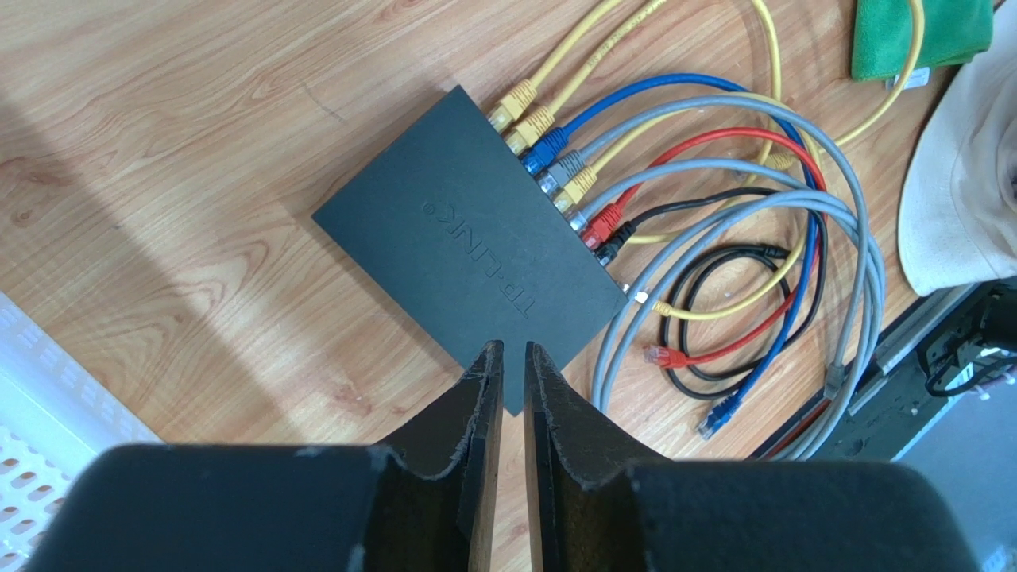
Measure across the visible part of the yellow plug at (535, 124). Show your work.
Actual size ≈ 3.1 cm
Opposite edges: (510, 148), (550, 112)
Size in the image = √((550 - 510)² + (148 - 112)²) = 54 px
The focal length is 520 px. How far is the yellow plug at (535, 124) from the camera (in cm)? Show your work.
Distance = focal length · actual size / size in the image = 520 · 3.1 / 54 = 29.9 cm
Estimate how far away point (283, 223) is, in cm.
26.8
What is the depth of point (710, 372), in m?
0.42
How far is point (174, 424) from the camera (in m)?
0.27
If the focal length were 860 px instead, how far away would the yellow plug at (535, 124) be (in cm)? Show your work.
Distance = focal length · actual size / size in the image = 860 · 3.1 / 54 = 49.4 cm
